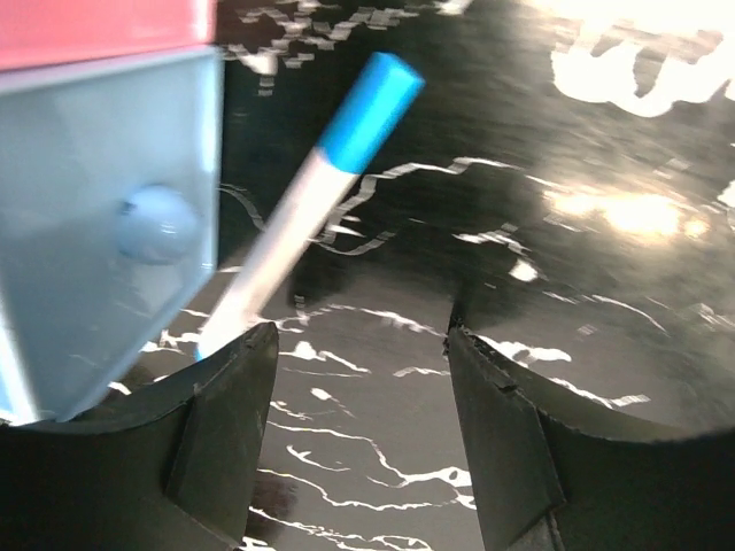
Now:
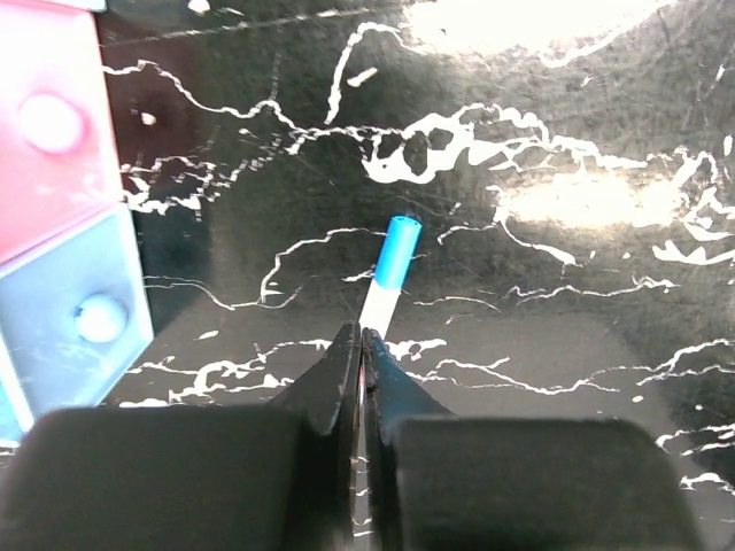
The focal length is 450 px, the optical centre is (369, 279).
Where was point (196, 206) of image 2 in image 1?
[268, 70]
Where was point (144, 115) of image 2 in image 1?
out of view
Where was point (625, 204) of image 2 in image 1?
out of view
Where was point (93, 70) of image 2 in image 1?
out of view
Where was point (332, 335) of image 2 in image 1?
[413, 311]
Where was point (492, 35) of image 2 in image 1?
out of view
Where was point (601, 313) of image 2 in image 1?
out of view
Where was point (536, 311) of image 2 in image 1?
[722, 348]
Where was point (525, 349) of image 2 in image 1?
[678, 394]
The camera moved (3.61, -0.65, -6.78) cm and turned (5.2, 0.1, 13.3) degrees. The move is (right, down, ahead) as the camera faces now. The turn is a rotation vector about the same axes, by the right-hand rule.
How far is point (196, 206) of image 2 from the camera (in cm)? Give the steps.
In image 1: (268, 70)
Lens distortion: small
With the camera's turn undone = (268, 70) rotated by (-5.2, -0.1, -13.3) degrees = (231, 145)
Parallax in y = 145 − 206 = -61 px
Pixels from centre = 145 − 279 = -134 px
Depth = (focal length × move down − pixels from centre × move ahead) ÷ parallax = (450 × (-0.65) − (-134) × (-6.78)) ÷ (-61) = (-292.5 − 908.52) ÷ (-61) = -1201.02 ÷ (-61) = 19.7 cm
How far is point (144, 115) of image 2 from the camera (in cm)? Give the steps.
In image 1: out of view, so can't triangulate
Depth by eye ≈ 18.1 cm
